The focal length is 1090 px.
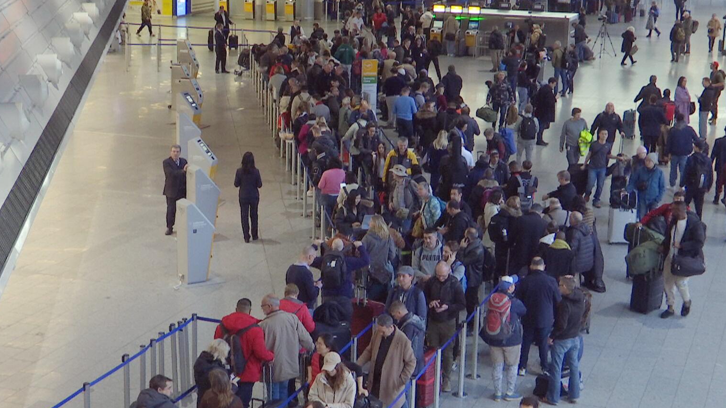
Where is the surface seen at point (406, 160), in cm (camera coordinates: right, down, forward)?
(61, -61, 1542)

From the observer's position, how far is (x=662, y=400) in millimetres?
9989

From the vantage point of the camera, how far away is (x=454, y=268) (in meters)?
10.8

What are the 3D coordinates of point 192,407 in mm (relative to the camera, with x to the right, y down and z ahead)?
(-1542, 1839, 9789)

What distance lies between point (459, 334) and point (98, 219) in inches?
281

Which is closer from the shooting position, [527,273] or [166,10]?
[527,273]

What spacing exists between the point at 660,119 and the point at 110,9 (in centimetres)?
1060

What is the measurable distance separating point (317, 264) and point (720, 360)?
4.17 metres

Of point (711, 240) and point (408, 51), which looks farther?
point (408, 51)

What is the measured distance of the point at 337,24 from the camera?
44455 mm

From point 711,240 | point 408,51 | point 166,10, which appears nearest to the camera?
point 711,240

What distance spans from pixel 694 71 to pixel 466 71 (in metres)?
6.20

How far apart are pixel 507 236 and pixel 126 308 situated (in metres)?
4.44

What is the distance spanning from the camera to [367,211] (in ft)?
43.7

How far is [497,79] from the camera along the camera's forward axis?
21.0 meters

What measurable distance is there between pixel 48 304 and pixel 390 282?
12.8 feet

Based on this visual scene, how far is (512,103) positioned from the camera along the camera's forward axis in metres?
19.3

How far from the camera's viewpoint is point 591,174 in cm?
1589

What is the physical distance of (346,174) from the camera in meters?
15.0

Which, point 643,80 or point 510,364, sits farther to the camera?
point 643,80

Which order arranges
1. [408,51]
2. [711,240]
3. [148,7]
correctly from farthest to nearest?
[148,7], [408,51], [711,240]

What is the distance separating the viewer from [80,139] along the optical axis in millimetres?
21612

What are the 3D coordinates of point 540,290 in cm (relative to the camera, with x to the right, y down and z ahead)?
(164, 80, 1008)
